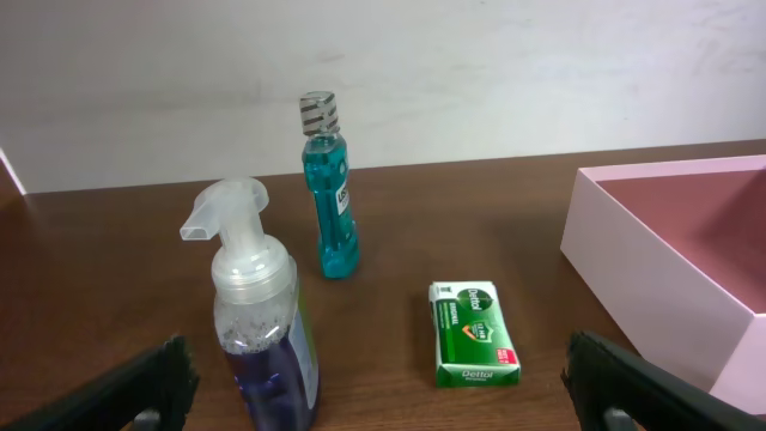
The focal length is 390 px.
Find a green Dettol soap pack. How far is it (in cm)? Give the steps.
Location: (476, 358)
Endpoints: (437, 336), (507, 330)
Size in pixels = sqrt((507 - 437)^2 + (336 - 330)^2) = 70 px
Physical size: about 5.0 cm
Distance = focal length * physical size / size in pixels = 390 * 5.0 / 70 = 27.9 cm
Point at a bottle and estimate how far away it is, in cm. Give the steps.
Location: (261, 319)
Endpoints: (215, 322), (299, 292)
Size in pixels = sqrt((299 - 215)^2 + (322 - 292)^2) = 89 px
Physical size: about 4.4 cm
Distance = focal length * physical size / size in pixels = 390 * 4.4 / 89 = 19.3 cm
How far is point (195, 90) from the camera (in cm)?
56.1
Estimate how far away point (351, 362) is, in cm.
29.9
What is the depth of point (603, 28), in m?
0.536
